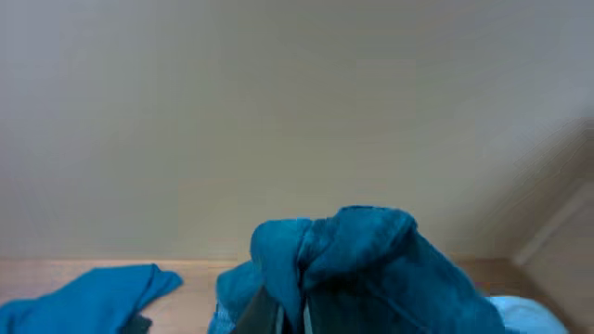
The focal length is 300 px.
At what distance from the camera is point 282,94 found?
22.45 inches

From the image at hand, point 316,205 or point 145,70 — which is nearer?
point 145,70

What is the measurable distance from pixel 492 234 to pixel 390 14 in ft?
2.386

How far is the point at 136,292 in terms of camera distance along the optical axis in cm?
61.9

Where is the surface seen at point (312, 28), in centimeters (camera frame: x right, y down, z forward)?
(2.5, -23.9, 51.3)

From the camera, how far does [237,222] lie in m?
0.714

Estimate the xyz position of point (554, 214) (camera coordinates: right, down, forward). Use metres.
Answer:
(0.755, 0.138, 0.874)

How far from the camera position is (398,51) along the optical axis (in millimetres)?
558

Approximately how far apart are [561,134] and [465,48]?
394 millimetres

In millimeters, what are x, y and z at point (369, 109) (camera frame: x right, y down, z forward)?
(148, -119, 617)

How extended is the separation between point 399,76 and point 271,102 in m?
0.255

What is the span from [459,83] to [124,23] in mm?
624

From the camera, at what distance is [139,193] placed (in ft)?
2.076

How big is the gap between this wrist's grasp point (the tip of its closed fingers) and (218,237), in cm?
67.8

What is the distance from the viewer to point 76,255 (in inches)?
27.16

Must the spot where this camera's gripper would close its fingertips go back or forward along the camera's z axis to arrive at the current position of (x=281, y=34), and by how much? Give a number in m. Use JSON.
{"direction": "forward", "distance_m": 0.417}

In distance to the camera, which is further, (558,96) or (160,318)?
(558,96)

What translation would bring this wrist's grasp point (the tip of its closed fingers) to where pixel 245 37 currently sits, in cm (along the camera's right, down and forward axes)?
(-8.7, -25.4, 41.2)

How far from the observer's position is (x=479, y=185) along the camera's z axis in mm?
779

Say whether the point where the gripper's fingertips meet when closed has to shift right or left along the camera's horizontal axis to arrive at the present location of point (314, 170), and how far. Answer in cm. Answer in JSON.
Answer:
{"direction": "right", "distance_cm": 3.8}

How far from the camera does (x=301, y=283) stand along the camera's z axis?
0.250ft

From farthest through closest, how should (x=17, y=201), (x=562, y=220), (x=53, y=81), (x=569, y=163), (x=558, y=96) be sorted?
(x=562, y=220), (x=569, y=163), (x=558, y=96), (x=17, y=201), (x=53, y=81)

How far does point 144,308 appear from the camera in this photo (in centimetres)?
61.6

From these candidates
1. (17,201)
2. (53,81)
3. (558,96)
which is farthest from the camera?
(558,96)

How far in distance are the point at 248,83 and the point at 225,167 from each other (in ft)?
0.609

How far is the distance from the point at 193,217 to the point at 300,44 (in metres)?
0.440

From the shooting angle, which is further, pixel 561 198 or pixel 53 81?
pixel 561 198
